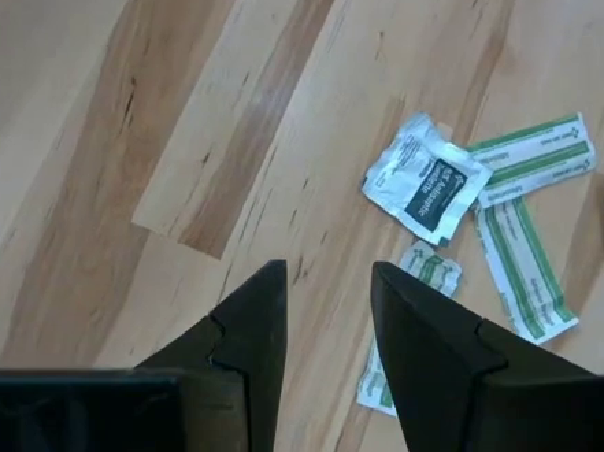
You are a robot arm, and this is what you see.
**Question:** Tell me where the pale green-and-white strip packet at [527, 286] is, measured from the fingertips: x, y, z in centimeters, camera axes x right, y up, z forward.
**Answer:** 12.2, -2.4, 13.4

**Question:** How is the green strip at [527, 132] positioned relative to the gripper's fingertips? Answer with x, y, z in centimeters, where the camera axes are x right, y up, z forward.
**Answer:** 12.6, 6.3, 14.2

